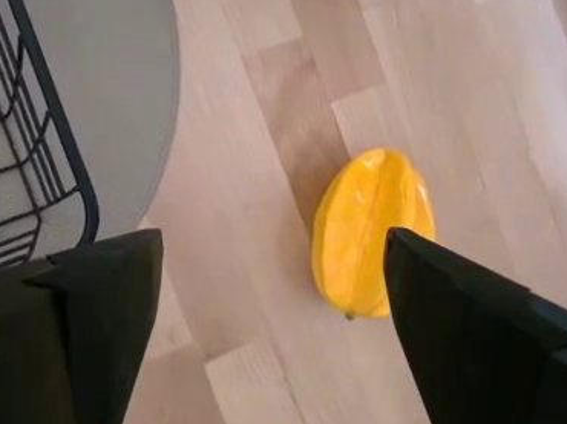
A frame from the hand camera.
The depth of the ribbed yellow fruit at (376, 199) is 0.28 m.
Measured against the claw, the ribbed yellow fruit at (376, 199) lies right.
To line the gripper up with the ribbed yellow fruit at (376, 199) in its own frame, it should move 0.08 m to the right and 0.06 m down.
